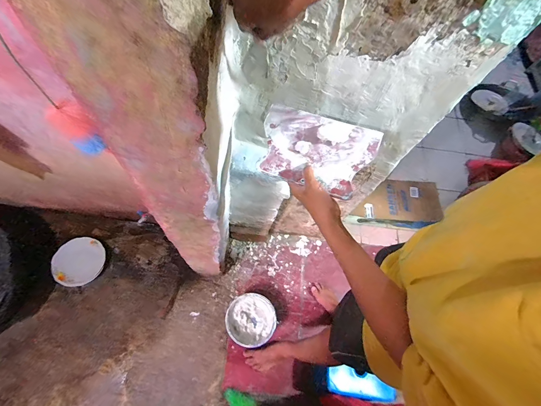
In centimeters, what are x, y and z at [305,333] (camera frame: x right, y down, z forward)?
(15.2, 56.4, 119.5)

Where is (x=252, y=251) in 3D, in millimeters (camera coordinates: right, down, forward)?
(-88, 233, 1333)

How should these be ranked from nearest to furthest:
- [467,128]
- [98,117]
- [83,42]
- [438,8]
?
[83,42] → [98,117] → [438,8] → [467,128]

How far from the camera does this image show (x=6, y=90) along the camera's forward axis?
2.058 feet

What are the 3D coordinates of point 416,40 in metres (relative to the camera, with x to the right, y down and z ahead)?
(0.238, -0.265, 0.452)

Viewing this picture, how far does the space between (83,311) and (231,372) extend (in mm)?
726

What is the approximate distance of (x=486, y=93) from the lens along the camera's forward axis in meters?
2.193

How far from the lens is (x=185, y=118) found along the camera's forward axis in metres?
0.319

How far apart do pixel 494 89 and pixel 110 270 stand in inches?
116.24

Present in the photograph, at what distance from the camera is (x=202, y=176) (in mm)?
431

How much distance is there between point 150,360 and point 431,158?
6.625 ft

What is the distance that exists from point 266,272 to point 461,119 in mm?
1947

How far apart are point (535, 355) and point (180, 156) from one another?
396 millimetres

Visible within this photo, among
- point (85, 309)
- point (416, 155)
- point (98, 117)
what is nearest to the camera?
point (98, 117)

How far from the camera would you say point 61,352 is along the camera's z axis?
1.189 meters

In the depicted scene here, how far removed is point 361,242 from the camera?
1457 millimetres

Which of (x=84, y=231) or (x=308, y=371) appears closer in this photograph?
(x=308, y=371)

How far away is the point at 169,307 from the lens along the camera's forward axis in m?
1.237

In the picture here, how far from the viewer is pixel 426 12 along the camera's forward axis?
418mm

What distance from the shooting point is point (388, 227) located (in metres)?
1.535

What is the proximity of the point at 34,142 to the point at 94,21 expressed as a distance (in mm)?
805

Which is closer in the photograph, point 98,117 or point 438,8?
point 98,117

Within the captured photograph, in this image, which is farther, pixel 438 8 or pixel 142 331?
pixel 142 331
